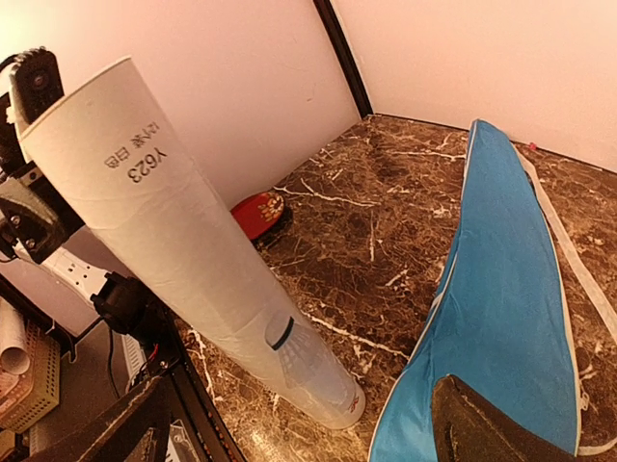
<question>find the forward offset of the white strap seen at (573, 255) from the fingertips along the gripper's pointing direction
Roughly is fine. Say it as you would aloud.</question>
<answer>two hundred thirty-three millimetres</answer>
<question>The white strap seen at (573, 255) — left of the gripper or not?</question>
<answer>no</answer>
